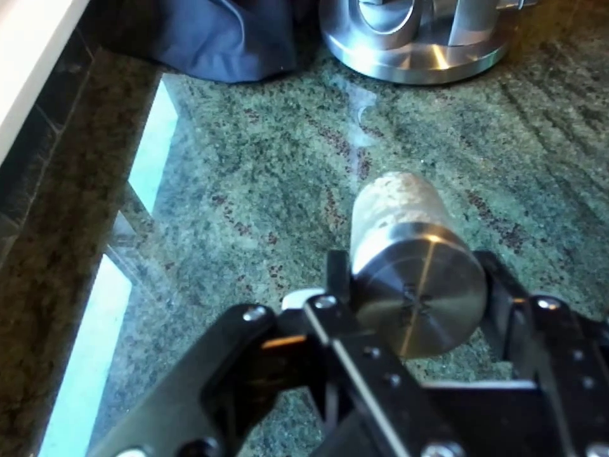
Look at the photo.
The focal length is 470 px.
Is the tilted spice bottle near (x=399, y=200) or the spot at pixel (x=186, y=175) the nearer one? The tilted spice bottle near (x=399, y=200).
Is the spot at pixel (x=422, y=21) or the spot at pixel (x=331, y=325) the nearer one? The spot at pixel (x=331, y=325).
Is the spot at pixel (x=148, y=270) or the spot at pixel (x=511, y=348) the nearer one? The spot at pixel (x=511, y=348).
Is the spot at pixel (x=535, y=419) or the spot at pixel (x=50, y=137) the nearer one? The spot at pixel (x=535, y=419).
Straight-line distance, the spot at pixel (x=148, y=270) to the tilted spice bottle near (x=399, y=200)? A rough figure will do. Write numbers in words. Twenty-four centimetres.
